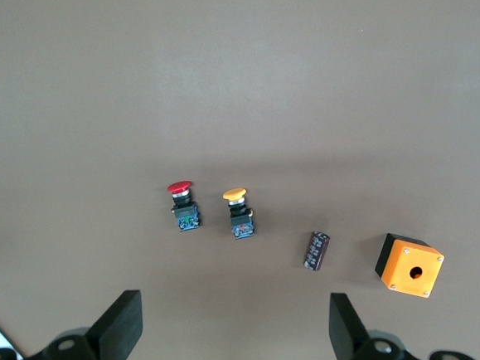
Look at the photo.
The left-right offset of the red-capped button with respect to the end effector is 11.3 centimeters left.
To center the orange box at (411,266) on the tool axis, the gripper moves 25.7 centimeters right and 11.3 centimeters down.
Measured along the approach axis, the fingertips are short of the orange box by 33.5 centimeters.
